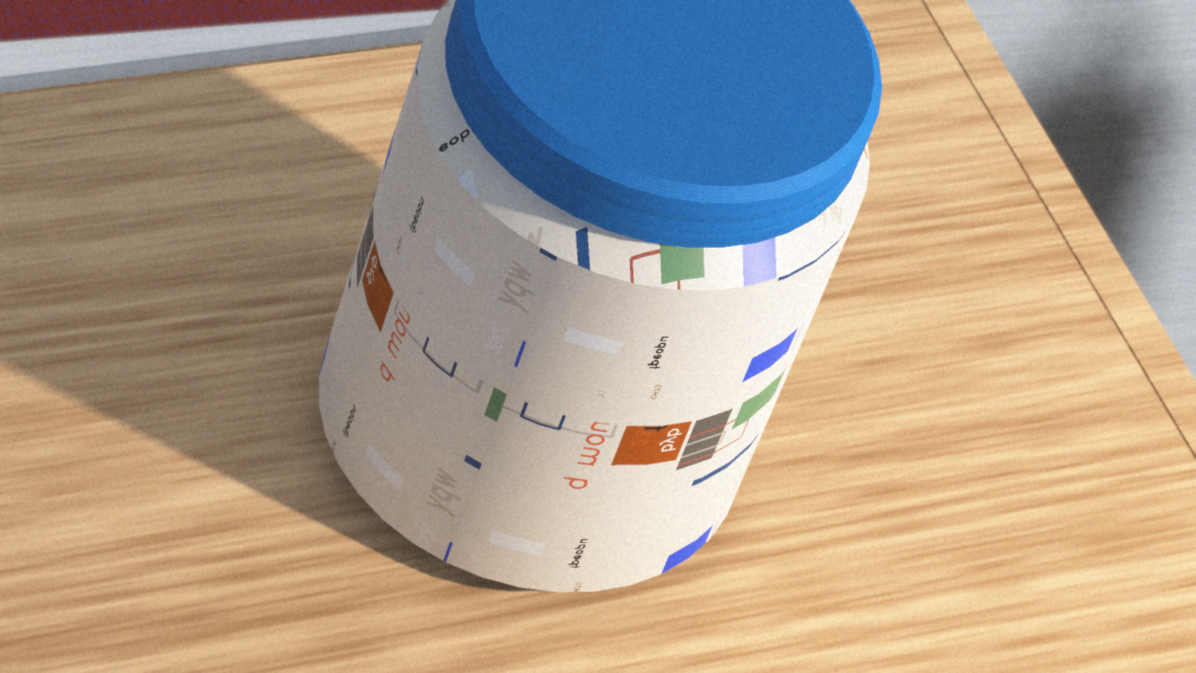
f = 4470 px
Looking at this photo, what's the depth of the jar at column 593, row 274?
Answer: 74.2 centimetres
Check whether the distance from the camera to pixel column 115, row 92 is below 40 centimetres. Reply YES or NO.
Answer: NO
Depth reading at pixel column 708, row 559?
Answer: 82.5 centimetres
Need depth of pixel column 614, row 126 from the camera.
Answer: 73.6 centimetres
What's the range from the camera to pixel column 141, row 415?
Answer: 81.3 centimetres
